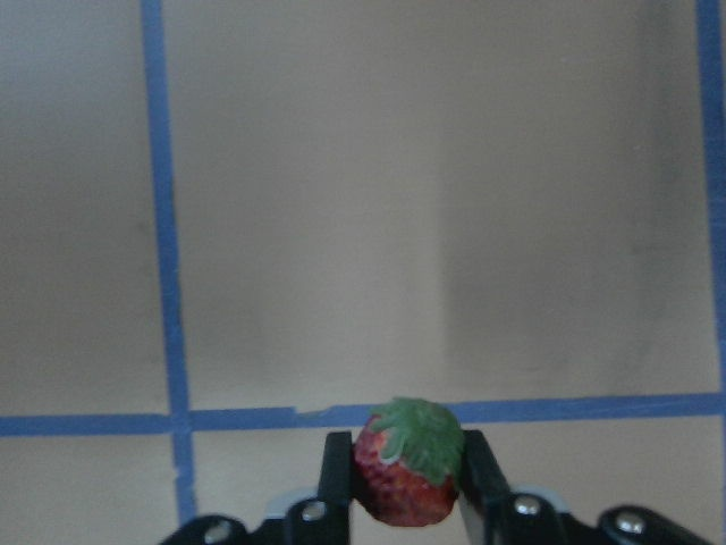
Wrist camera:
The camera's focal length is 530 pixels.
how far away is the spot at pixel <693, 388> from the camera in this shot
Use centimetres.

~22.5 centimetres

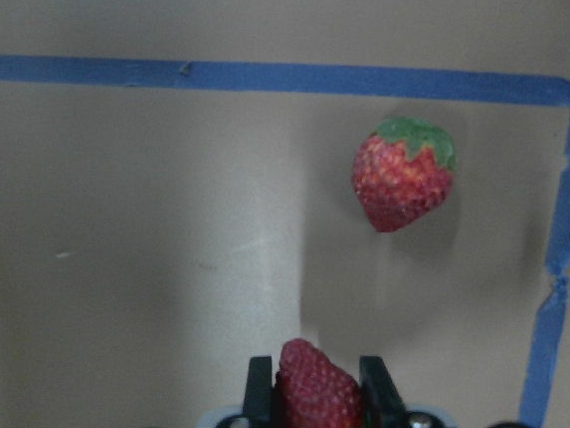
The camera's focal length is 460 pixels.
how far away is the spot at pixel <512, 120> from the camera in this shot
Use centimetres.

~15.6 centimetres

